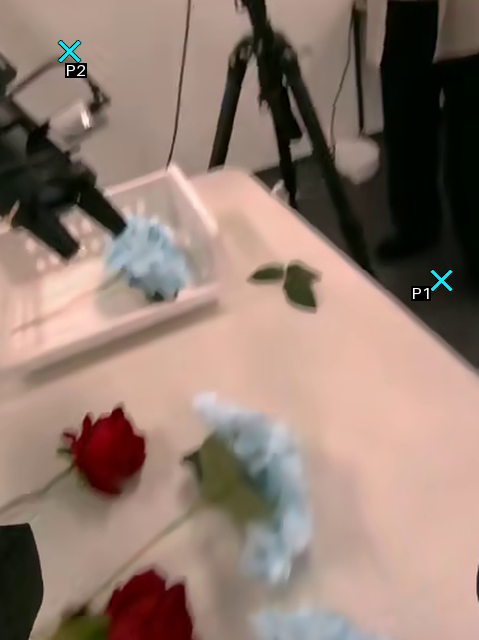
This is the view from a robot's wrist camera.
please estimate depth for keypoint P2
Roughly 198.6 cm
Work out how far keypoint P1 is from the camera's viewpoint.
Roughly 181.3 cm
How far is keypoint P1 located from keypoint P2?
Roughly 173.7 cm
